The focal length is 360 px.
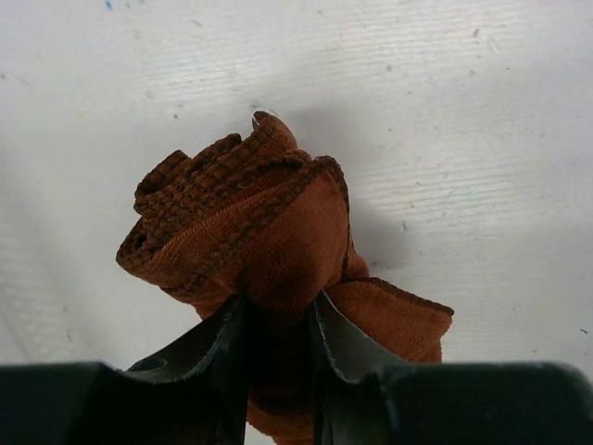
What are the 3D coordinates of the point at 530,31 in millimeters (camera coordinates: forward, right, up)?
(174, 111, 94)

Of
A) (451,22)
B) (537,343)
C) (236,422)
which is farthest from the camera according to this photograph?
(537,343)

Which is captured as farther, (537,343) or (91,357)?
(91,357)

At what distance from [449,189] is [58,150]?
0.761ft

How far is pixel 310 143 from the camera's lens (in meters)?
0.20

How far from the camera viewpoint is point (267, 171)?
0.13 metres

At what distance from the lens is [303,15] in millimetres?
180

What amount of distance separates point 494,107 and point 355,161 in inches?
3.03

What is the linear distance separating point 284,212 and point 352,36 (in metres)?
0.11

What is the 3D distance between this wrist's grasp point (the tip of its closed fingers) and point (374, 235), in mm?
88

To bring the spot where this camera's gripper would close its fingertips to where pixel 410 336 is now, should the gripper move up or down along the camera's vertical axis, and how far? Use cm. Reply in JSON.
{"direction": "down", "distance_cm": 2.1}

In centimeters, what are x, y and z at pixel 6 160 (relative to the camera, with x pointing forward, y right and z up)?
(22.1, -18.3, 4.0)

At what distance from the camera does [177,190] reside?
5.33 inches

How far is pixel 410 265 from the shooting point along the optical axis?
0.22 m

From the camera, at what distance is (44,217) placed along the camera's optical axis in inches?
9.12

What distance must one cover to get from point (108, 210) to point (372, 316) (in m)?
0.18

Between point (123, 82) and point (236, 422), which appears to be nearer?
point (236, 422)

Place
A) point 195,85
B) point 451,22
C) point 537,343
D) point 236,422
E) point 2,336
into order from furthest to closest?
point 2,336 > point 537,343 > point 195,85 > point 451,22 > point 236,422

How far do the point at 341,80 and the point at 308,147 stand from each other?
39 millimetres

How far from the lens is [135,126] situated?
20.6cm

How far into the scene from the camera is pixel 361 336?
0.09m

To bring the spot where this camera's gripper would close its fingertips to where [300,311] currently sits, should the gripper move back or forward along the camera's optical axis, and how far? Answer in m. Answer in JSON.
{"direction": "back", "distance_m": 0.025}

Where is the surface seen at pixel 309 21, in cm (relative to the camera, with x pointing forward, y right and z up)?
(18.1, 0.4, 10.3)

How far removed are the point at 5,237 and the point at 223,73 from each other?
7.37 inches

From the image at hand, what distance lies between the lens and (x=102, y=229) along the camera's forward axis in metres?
0.23

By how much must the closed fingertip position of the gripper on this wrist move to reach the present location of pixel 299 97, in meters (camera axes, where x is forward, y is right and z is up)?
(0.045, 0.007, 0.093)
